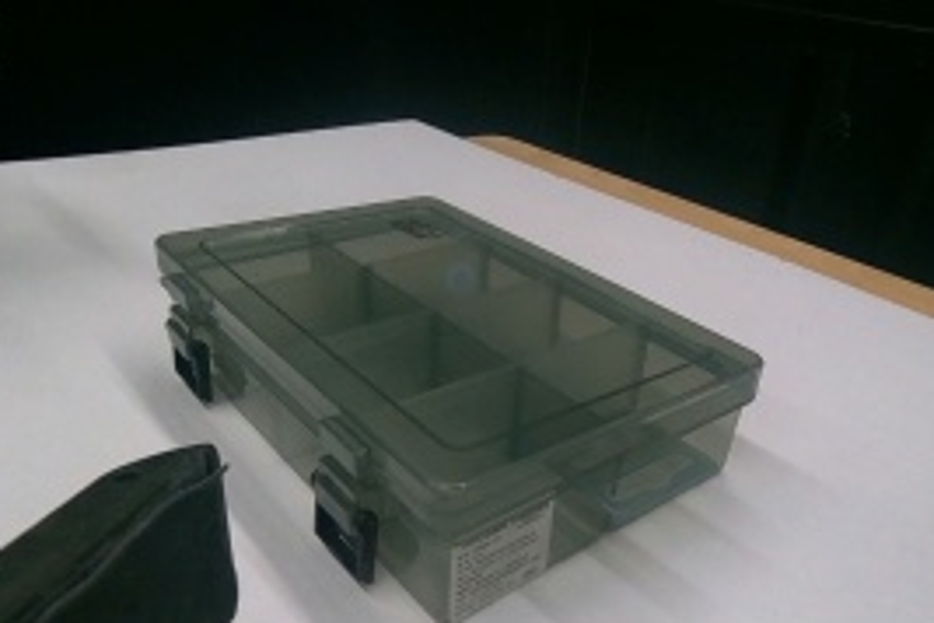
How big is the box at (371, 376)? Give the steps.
Real size ≈ 19.0 cm
Endpoints: (164, 276), (646, 510)
Apparent size = √((646 - 164)² + (510 - 276)²) = 536 px
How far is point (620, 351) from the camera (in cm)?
26.9
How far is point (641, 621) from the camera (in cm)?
21.6
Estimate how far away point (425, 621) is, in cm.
20.9
